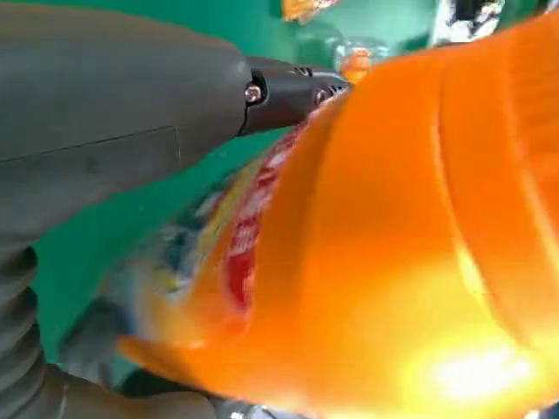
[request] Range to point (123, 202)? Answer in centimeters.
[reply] 33.3 centimeters.
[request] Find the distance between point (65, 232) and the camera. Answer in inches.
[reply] 11.7 inches.
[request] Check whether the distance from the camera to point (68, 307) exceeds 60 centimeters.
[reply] Nope.
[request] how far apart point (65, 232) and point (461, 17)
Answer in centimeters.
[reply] 80.4 centimeters.
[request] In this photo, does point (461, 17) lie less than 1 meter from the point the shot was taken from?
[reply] Yep.
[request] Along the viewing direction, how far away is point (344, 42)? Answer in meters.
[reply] 0.517 meters.
